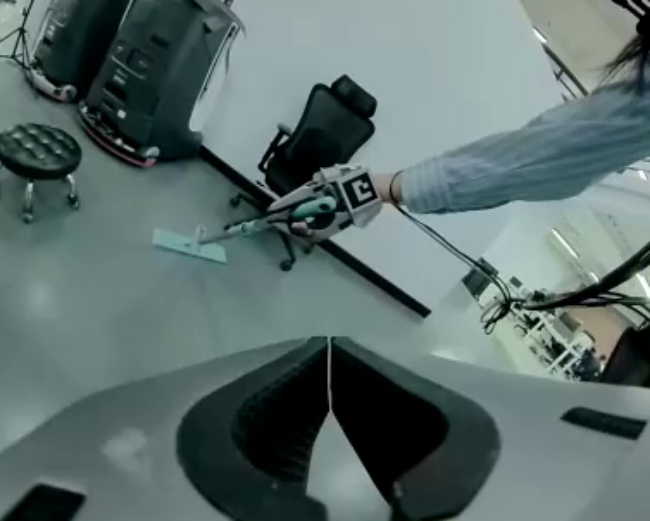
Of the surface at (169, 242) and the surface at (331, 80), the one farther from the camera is the surface at (331, 80).
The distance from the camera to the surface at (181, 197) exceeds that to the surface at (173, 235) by 0.8 feet.
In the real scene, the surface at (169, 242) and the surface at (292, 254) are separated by 2.3 feet, point to point.
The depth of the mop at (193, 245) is 3.9 feet.
